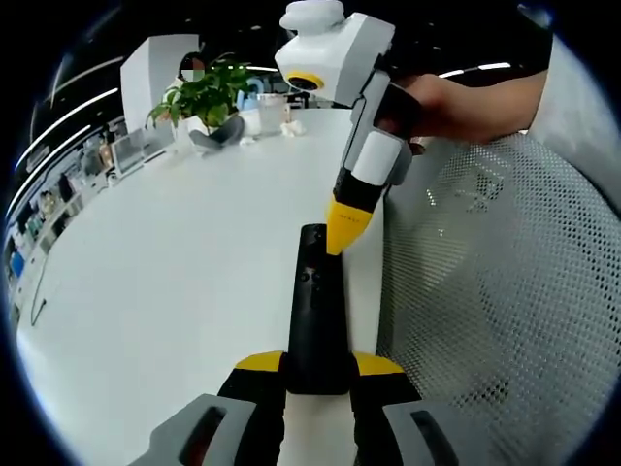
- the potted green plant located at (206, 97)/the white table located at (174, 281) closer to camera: white table
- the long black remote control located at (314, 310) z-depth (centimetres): 13.1
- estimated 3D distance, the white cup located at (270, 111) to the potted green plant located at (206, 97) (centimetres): 21.5
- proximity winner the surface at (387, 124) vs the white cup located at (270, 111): surface at (387, 124)
